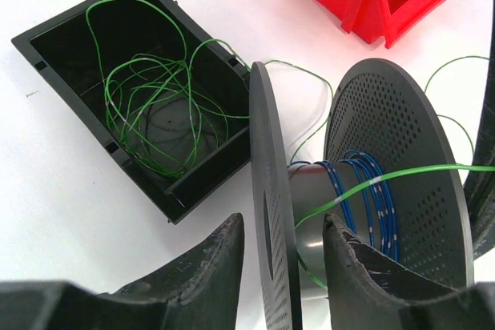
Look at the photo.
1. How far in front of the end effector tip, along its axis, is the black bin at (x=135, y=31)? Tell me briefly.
23.2 cm or so.
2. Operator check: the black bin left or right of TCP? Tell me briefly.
Going by the photo, left.
